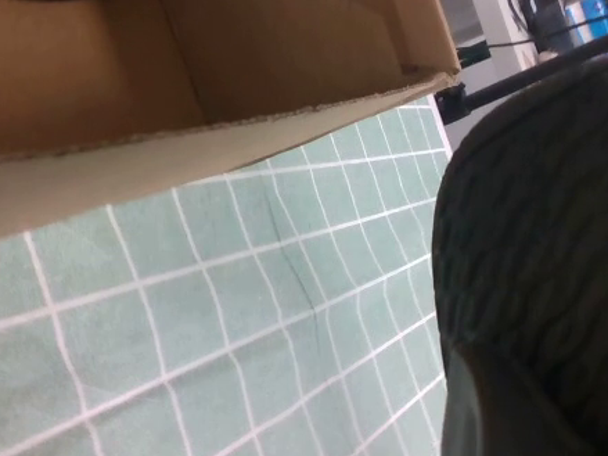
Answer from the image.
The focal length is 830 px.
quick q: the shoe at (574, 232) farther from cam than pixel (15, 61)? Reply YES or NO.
NO
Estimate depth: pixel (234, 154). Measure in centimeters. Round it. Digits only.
28
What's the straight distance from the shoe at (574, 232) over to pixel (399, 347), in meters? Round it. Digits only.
0.41
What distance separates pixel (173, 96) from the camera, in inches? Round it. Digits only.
15
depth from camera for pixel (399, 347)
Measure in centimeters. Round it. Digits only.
51
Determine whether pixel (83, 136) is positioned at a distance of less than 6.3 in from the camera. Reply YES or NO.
NO
